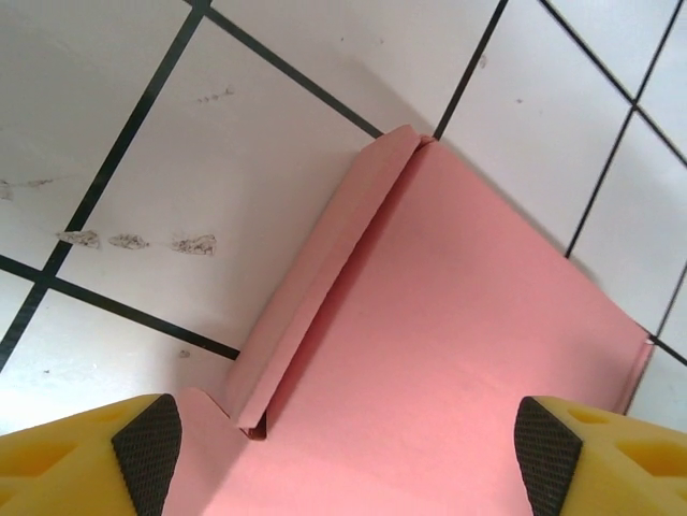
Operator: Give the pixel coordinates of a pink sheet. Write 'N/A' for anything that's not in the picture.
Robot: (x=451, y=344)
